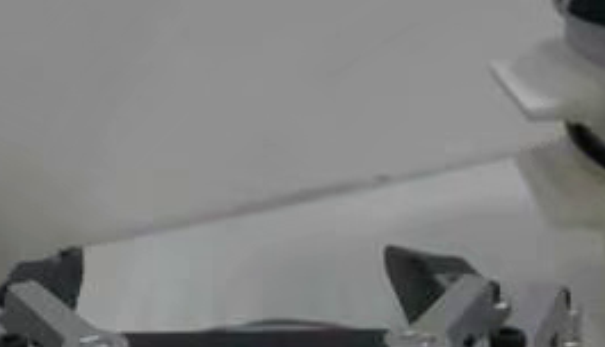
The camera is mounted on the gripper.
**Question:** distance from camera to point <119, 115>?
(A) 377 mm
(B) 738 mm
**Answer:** B

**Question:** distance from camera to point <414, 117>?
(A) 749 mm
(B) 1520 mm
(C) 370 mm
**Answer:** A

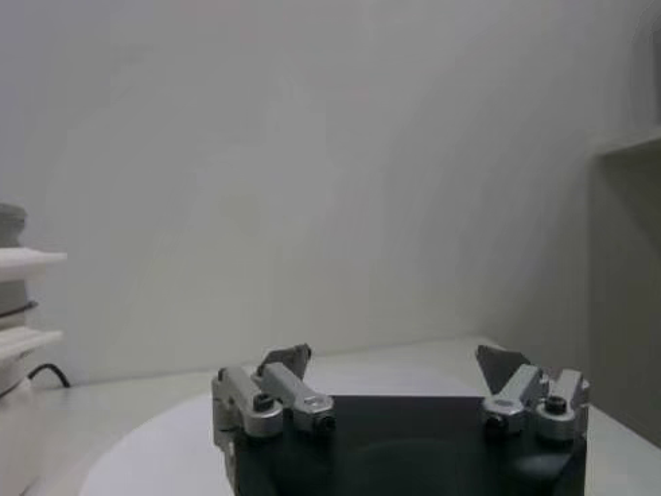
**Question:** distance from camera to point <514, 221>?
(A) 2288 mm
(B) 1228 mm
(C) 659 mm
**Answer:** C

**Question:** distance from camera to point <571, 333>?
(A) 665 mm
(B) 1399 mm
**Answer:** A

